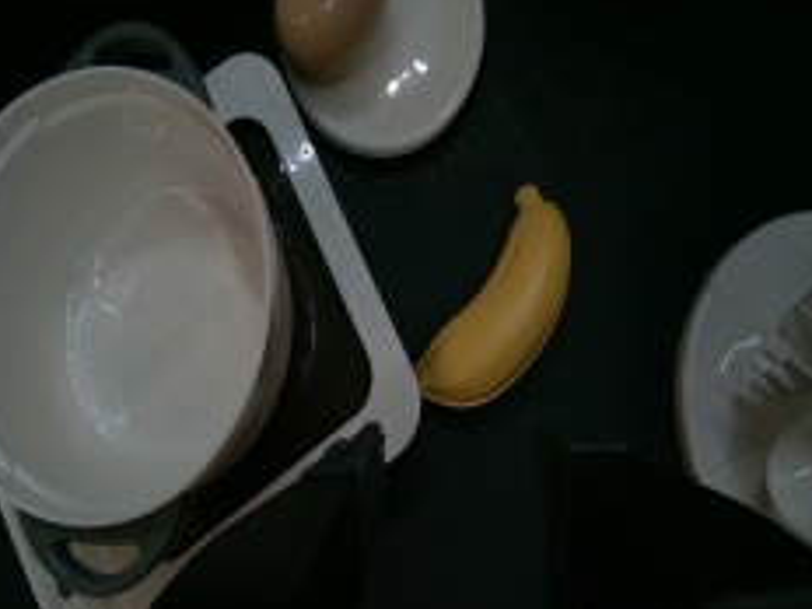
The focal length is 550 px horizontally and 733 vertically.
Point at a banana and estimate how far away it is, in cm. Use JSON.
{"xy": [495, 337], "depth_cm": 23.5}
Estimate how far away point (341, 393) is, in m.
0.247
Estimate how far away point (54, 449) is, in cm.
20.6
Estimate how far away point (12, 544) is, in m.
0.256
